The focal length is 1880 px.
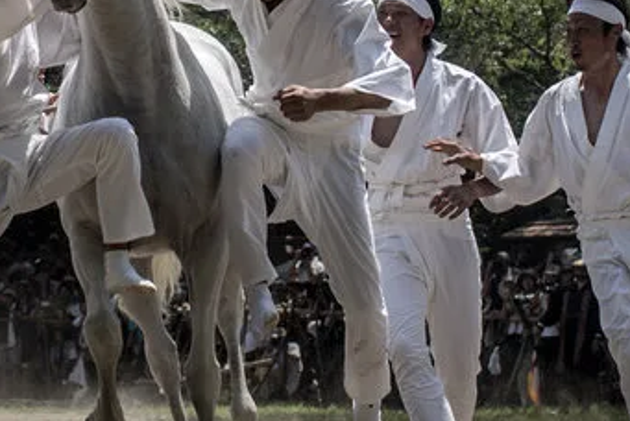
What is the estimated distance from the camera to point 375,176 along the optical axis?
9743mm

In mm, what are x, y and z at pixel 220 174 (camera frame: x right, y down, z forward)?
(-429, -164, 8583)

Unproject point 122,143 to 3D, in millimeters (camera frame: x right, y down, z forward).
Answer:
(-818, -287, 7993)

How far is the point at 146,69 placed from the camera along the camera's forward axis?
835 cm

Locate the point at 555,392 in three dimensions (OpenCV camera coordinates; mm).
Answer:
(2414, 1830, 19209)

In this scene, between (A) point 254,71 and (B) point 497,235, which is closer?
(A) point 254,71

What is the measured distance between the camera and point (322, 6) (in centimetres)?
865

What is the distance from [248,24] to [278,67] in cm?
33

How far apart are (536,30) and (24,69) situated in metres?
11.3

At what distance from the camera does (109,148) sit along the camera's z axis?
800cm

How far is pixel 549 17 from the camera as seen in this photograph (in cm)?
1877

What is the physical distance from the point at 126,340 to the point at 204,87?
13120 mm

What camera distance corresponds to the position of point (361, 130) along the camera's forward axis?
9018mm

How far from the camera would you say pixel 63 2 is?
23.4ft

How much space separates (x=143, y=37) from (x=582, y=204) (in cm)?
258

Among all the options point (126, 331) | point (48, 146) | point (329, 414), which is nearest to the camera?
point (48, 146)

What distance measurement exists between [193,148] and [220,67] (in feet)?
4.15

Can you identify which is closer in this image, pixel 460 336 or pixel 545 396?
pixel 460 336

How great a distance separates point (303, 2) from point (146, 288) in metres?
1.54

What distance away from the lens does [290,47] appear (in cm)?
876

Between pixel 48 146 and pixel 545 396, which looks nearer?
pixel 48 146

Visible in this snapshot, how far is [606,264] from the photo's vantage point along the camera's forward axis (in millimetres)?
9343

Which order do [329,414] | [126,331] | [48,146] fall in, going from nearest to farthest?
[48,146] < [329,414] < [126,331]
